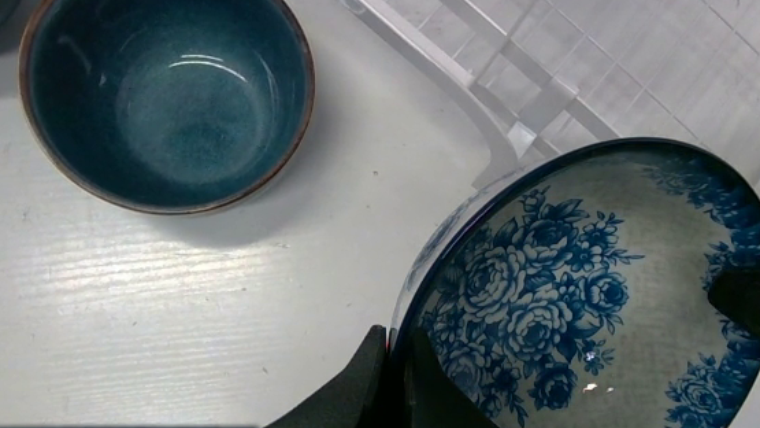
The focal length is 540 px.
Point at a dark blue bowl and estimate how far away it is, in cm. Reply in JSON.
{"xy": [167, 74], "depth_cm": 32.1}
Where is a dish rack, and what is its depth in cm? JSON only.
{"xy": [720, 47], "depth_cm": 41.9}
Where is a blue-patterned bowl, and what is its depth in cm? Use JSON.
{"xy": [556, 294], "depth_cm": 18.4}
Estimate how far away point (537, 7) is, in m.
0.389
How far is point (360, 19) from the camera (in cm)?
35.8
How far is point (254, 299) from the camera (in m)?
0.328
